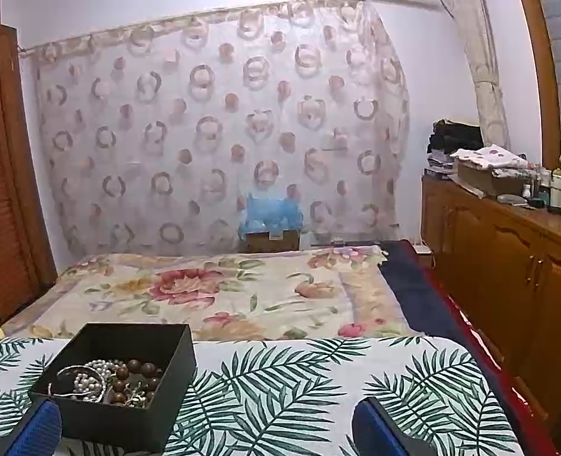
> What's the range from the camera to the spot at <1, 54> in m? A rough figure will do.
1.0 m
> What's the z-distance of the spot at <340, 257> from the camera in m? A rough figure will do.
1.5 m
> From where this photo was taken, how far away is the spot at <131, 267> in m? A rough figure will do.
1.4 m
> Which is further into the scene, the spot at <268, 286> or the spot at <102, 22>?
the spot at <102, 22>
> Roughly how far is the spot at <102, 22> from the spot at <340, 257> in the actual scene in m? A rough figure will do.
2.0 m
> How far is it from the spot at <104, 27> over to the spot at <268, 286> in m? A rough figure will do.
1.9 m
